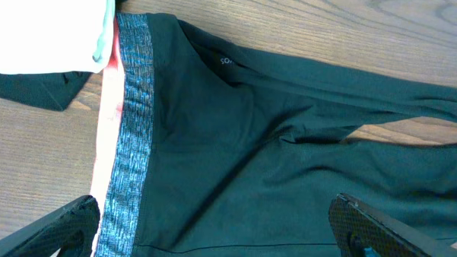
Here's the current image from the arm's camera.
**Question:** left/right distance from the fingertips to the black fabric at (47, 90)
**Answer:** Left: 18.9 centimetres.

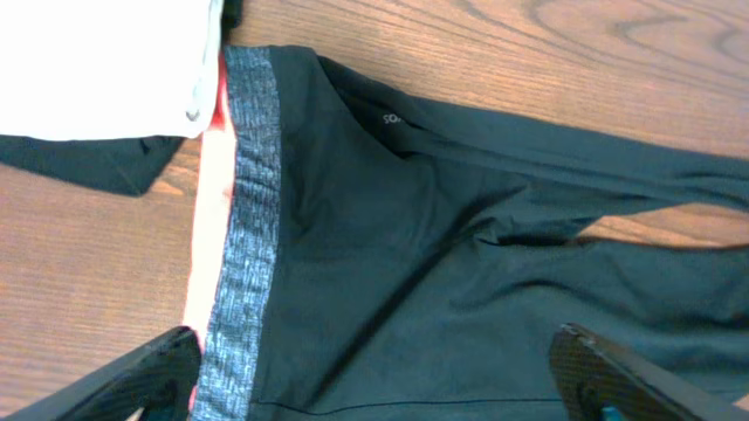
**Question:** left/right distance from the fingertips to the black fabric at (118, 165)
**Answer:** Left: 18.9 centimetres.

